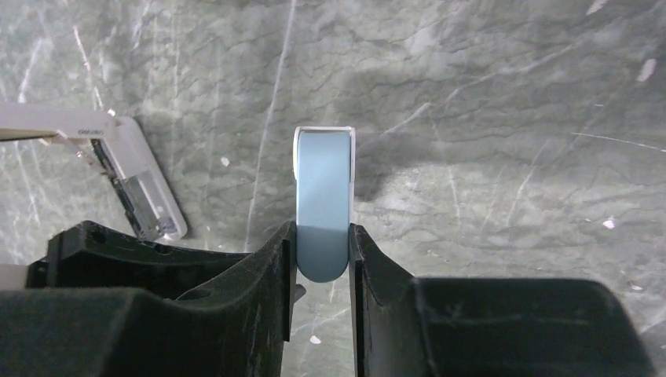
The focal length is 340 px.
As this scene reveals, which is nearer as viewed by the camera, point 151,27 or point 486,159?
point 486,159

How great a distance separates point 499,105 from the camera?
15.5cm

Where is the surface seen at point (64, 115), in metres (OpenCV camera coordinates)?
(-0.177, -0.046, 0.217)

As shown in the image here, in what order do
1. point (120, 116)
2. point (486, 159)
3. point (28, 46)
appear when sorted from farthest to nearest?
point (28, 46)
point (120, 116)
point (486, 159)

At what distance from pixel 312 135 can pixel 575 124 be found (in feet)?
0.37

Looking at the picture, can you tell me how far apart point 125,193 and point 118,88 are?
0.260ft

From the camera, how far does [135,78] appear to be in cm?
24.2

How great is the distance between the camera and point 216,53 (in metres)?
0.21

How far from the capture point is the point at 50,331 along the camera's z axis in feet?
0.10

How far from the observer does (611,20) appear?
12.8 cm

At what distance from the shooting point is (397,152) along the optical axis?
0.18 meters

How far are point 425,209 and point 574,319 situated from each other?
0.16m

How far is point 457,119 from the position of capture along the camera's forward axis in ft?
0.54

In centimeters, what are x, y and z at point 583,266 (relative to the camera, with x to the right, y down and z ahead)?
(12.2, 4.0, 16.9)

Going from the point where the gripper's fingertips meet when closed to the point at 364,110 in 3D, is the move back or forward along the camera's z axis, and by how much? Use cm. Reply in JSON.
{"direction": "forward", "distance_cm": 3.3}

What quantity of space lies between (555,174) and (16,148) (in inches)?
19.00

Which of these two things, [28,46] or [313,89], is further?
[28,46]

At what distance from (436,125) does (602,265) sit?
10.6 centimetres

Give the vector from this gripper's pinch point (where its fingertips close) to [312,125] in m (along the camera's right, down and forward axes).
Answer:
(-0.010, -0.055, 0.049)

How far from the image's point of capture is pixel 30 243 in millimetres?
439

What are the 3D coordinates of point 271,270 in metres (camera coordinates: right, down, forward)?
(-0.019, 0.023, 0.094)

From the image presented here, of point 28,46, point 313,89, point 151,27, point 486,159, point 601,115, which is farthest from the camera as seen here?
point 28,46

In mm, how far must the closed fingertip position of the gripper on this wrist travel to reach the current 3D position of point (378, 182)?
59

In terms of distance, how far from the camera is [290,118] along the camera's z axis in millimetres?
203

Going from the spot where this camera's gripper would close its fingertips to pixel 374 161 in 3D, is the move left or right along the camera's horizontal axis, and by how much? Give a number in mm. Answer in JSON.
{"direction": "right", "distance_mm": 25}

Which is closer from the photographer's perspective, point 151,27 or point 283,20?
point 283,20

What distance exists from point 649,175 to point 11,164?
54.3 cm
